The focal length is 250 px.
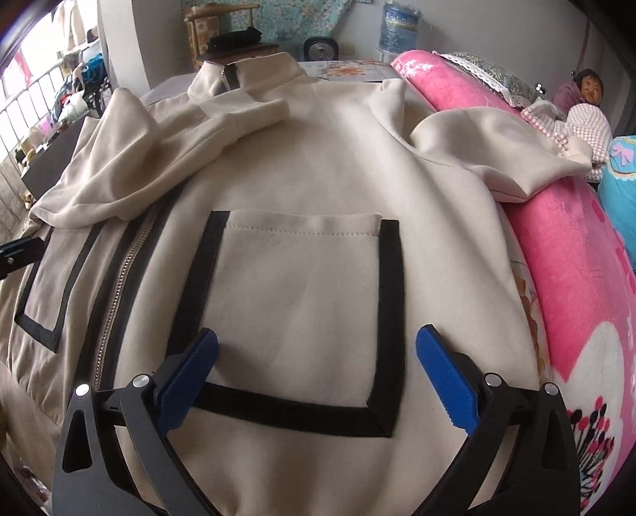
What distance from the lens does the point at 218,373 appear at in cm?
10.6

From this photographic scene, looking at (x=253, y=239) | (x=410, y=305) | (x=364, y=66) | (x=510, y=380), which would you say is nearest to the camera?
(x=510, y=380)

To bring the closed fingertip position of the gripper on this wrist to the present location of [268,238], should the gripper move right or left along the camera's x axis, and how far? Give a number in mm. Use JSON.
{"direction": "left", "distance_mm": 30}

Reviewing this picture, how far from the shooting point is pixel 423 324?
0.386 feet

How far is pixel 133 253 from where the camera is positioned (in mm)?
140

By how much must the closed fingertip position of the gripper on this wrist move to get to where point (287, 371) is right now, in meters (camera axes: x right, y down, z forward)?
(-0.014, 0.015, -0.021)

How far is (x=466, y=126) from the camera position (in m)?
0.19

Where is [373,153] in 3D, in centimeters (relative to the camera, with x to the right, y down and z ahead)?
(4.6, -8.6, 17.5)

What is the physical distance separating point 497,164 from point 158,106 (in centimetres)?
46.1

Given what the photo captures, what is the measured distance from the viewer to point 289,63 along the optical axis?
0.26m

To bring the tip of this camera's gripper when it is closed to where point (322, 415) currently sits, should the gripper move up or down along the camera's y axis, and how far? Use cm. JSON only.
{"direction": "down", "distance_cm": 3.4}

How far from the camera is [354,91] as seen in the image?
25.4 centimetres

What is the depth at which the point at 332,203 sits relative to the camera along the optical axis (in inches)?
6.42

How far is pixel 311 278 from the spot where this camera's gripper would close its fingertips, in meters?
0.03

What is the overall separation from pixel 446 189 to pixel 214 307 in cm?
15.5

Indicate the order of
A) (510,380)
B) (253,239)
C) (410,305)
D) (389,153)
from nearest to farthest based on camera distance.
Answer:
(510,380)
(410,305)
(253,239)
(389,153)

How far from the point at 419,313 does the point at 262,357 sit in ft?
0.28

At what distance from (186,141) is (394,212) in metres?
0.18

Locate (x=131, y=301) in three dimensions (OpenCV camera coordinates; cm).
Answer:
(-11.7, 2.5, 12.2)

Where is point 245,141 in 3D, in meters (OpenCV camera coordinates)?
(-0.065, -0.114, 0.203)

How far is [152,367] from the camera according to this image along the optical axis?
0.327ft

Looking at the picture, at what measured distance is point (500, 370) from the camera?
3.03 inches

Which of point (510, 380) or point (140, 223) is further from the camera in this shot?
point (140, 223)

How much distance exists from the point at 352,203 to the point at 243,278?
0.09m

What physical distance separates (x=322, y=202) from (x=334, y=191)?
14mm

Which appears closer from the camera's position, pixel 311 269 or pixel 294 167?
pixel 311 269

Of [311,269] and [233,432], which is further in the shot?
[311,269]
